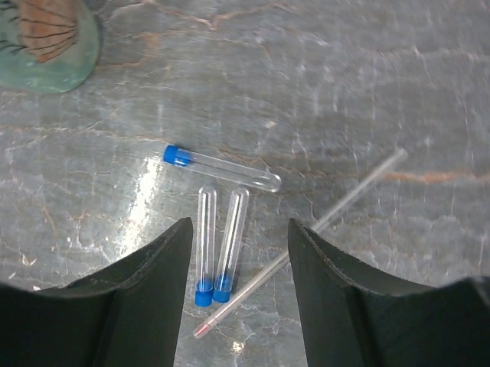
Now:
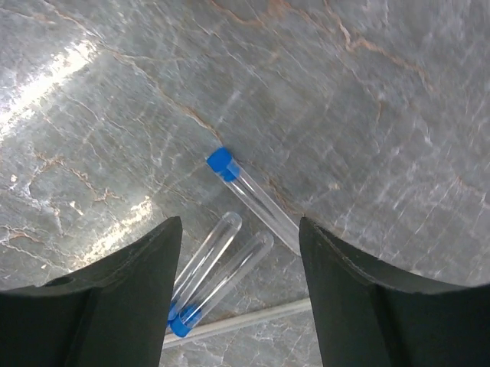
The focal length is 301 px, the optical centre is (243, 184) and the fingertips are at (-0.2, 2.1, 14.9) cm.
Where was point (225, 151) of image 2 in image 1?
[172, 147]
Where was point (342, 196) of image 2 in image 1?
[283, 127]
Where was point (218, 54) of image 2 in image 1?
[135, 91]
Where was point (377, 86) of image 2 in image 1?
[251, 36]
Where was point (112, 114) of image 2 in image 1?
[98, 167]
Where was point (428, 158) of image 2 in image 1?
[334, 55]
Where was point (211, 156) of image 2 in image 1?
[164, 155]
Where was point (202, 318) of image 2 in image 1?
[233, 281]
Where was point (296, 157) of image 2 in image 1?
[227, 121]
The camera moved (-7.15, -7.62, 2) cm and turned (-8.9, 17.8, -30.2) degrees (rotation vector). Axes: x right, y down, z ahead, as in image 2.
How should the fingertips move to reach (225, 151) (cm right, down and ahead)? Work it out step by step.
In image 1: (172, 147)
Lens distortion: small
Corrected for the turn = (172, 147) rotated by (8.9, -17.8, 30.2) degrees = (109, 29)
Parallax in y = 29 - 151 = -122 px
Pixels from centre = 29 - 184 = -155 px
Depth = (focal length × move down - pixels from centre × move ahead) / parallax = (301 × (-7.62) - (-155) × 2) / (-122) = (-2293.62 - (-310)) / (-122) = -1983.62 / (-122) = 16.3 cm
Right of the camera = (x - centre x) × depth / focal length = (225 - 243) × 16.3 / 301 = -1.0 cm
Down from the camera = (y - centre y) × depth / focal length = (151 - 184) × 16.3 / 301 = -1.8 cm
From the fingertips = (right, down, depth) - fingertips = (-1.0, -1.8, 16.3) - (-0.2, 2.1, 14.9) = (-0.8, -3.9, 1.4) cm
Between the fingers? no
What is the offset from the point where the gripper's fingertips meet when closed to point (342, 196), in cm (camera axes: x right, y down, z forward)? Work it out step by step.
In image 1: (283, 127)
Lens distortion: small
Corrected for the turn = (283, 127) rotated by (8.9, -17.8, 30.2) degrees = (229, 84)
Parallax in x = 229 - 342 = -113 px
Pixels from centre = 229 - 243 = -14 px
Depth = (focal length × move right - pixels from centre × move ahead) / parallax = (301 × (-7.15) - (-14) × 2) / (-113) = (-2152.15 - (-28)) / (-113) = -2124.15 / (-113) = 18.8 cm
Right of the camera = (x - centre x) × depth / focal length = (342 - 243) × 18.8 / 301 = 6.2 cm
Down from the camera = (y - centre y) × depth / focal length = (196 - 184) × 18.8 / 301 = 0.7 cm
From the fingertips = (right, down, depth) - fingertips = (6.2, 0.7, 18.8) - (-0.2, 2.1, 14.9) = (6.4, -1.4, 3.9) cm
Between the fingers? no
